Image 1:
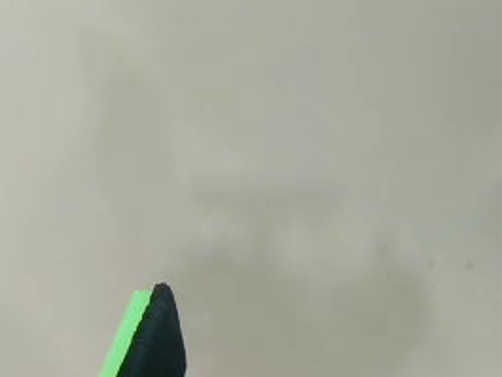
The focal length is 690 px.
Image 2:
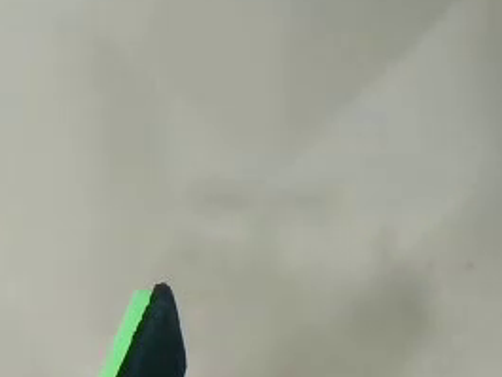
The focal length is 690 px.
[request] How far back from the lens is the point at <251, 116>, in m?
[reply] The z-distance from the camera to the point at <251, 116> is 0.445 meters.
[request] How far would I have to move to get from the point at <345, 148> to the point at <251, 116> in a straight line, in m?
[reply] The straight-line distance between the point at <345, 148> and the point at <251, 116> is 0.065 meters.
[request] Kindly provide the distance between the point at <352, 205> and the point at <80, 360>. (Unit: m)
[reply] Between the point at <352, 205> and the point at <80, 360>, the distance is 0.206 meters.
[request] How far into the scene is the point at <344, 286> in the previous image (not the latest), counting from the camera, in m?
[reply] Seen from the camera, the point at <344, 286> in the previous image (not the latest) lies at a depth of 0.439 meters.
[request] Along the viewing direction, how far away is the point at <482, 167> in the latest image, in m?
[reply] The camera depth at the point at <482, 167> in the latest image is 0.444 meters.
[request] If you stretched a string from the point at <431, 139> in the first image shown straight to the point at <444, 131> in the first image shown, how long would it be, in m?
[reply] Measured in 3D, the distance from the point at <431, 139> in the first image shown to the point at <444, 131> in the first image shown is 0.011 meters.
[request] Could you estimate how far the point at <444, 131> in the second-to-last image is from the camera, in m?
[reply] The z-distance from the camera to the point at <444, 131> in the second-to-last image is 0.445 meters.
